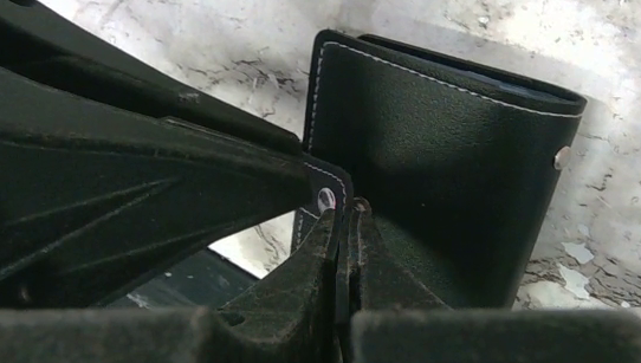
The camera sees the spot at pixel (189, 92) at a depth of 13.2 centimeters.
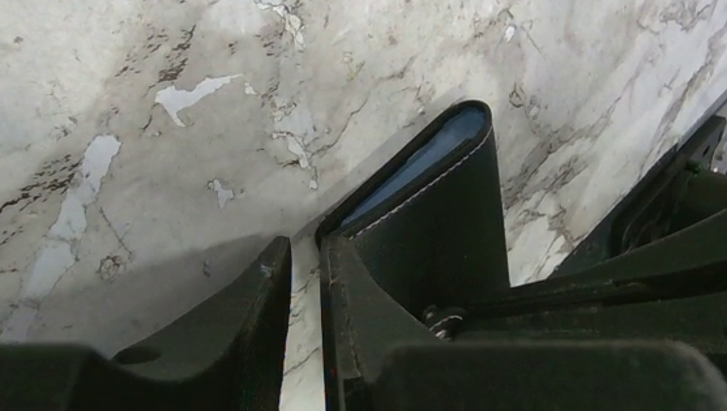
The camera sees the spot at pixel (21, 311) at a depth of 10.8 centimeters.
